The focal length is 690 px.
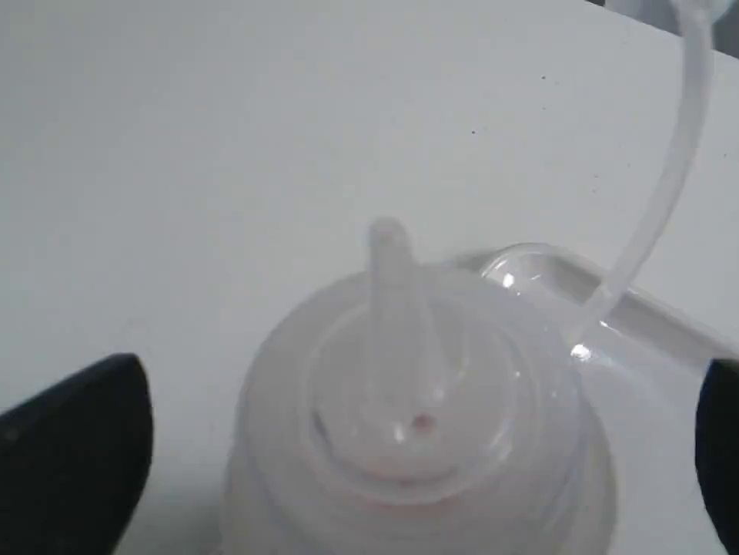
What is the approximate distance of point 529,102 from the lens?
410mm

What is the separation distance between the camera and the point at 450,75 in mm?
426

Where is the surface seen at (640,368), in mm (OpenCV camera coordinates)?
(119, 40, 299)

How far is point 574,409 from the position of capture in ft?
0.94

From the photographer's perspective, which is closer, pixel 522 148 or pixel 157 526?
pixel 157 526

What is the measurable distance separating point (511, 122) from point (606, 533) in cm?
23.4

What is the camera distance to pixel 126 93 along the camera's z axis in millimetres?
417

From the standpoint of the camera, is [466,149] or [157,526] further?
[466,149]

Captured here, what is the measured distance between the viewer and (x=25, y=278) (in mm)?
335

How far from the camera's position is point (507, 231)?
1.137 ft

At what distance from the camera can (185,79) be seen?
1.397 ft

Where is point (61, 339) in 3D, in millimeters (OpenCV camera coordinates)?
(-134, 27, 313)

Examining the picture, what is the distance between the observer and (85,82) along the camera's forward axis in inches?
16.73

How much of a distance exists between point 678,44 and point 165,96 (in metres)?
0.33

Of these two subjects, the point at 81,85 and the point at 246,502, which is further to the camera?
the point at 81,85

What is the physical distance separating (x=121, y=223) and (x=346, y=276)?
11.8 cm

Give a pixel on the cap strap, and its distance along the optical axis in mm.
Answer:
[674, 178], 367 mm

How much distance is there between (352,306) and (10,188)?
0.643ft
